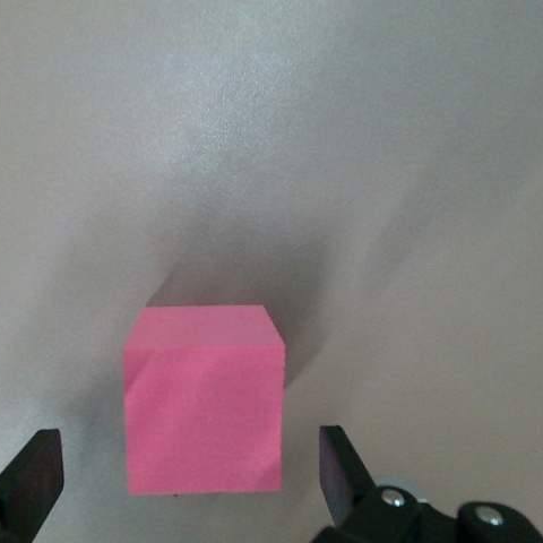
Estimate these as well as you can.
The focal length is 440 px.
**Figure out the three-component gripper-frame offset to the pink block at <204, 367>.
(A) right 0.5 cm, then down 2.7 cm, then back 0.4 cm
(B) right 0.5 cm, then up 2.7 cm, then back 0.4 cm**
(B)

